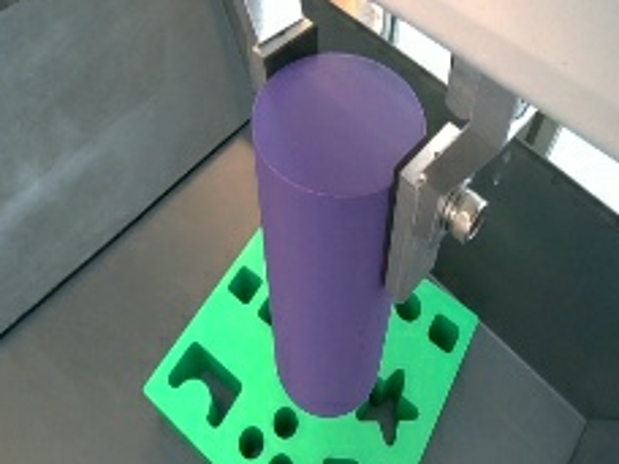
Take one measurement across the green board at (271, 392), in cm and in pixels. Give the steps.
True span ≈ 23.5 cm
Edges: (172, 350), (419, 455)
Apparent span = √((419 − 172)² + (455 − 350)²) = 268 px
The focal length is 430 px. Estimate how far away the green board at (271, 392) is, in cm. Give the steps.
Distance from the camera = focal length × true span ÷ apparent span = 430 × 23.5 ÷ 268 = 37.7 cm
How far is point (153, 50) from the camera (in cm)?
51.8
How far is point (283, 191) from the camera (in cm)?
11.3
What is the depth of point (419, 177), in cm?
10.5
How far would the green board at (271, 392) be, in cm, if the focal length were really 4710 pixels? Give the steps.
Distance from the camera = focal length × true span ÷ apparent span = 4710 × 23.5 ÷ 268 = 413.0 cm
